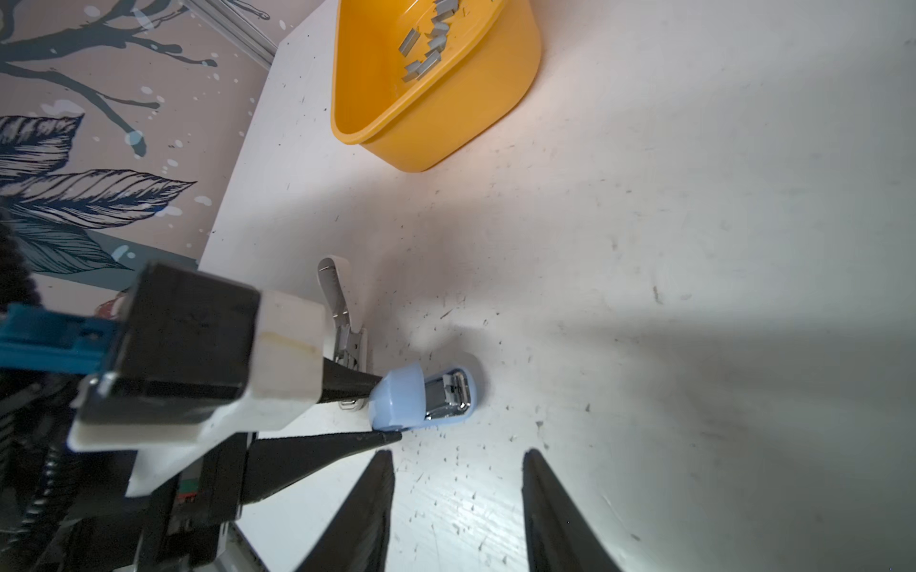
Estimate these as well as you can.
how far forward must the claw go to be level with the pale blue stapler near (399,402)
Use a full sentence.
Ignoring sideways offset, the pale blue stapler near (399,402) is ahead of the fingertips along the gripper's axis by 49 millimetres.
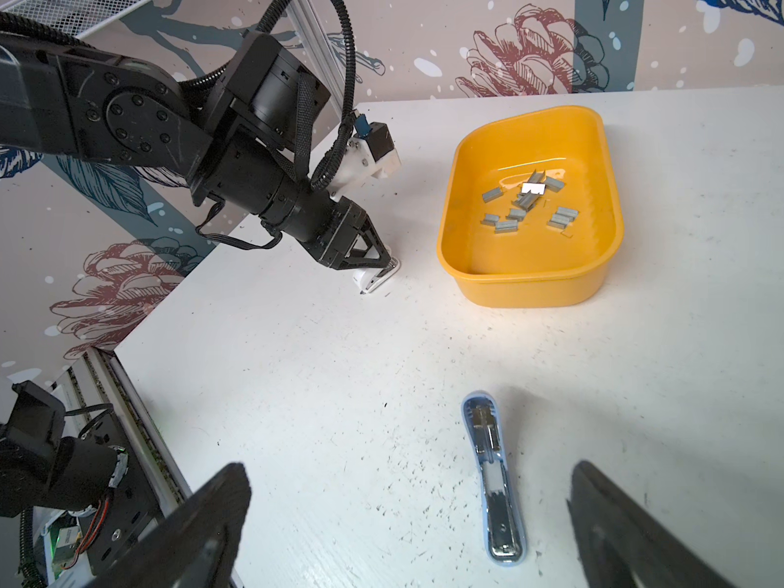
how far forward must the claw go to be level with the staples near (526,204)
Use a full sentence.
Ignoring sideways offset, the staples near (526,204) is ahead of the fingertips along the gripper's axis by 344 millimetres.
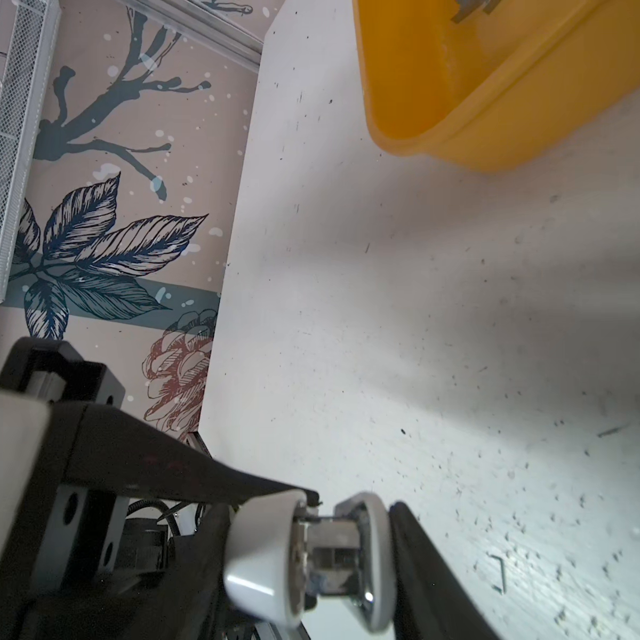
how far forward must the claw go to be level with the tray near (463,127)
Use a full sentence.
Ignoring sideways offset, the tray near (463,127) is ahead of the fingertips along the gripper's axis by 94 millimetres.
